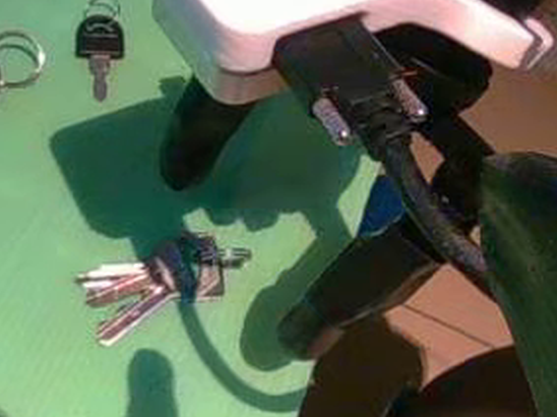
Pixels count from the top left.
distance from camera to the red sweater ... No red sweater in this image.
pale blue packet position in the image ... Not in the image.
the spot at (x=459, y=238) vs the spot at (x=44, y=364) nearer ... The spot at (x=459, y=238).
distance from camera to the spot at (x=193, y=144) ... 25.5 centimetres.
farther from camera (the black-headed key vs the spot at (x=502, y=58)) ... The black-headed key.
